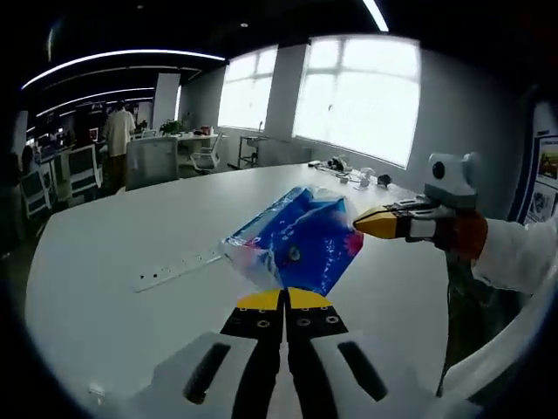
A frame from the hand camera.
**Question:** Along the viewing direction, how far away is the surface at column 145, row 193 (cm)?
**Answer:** 63.4 centimeters

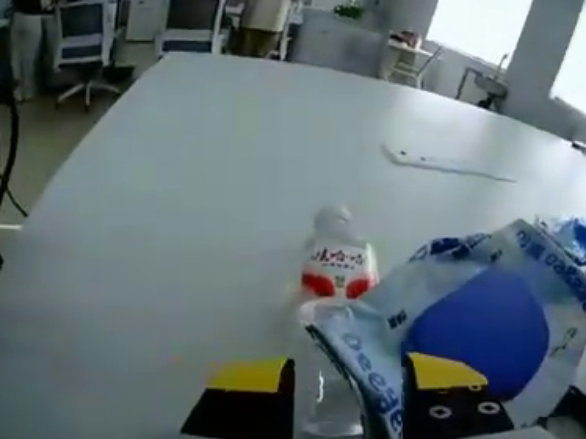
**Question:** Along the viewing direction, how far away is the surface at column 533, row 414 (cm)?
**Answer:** 11.8 centimeters

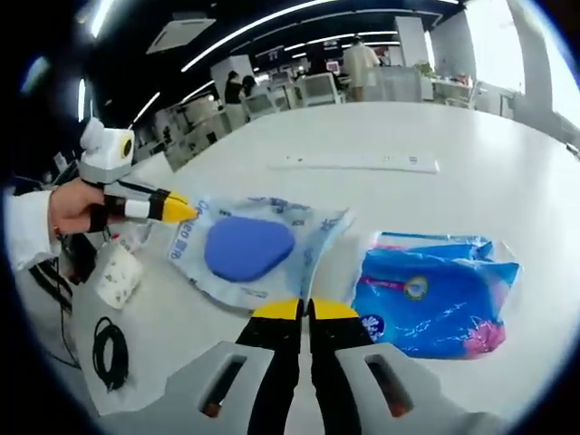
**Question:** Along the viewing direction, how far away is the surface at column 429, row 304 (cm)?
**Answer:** 10.1 centimeters

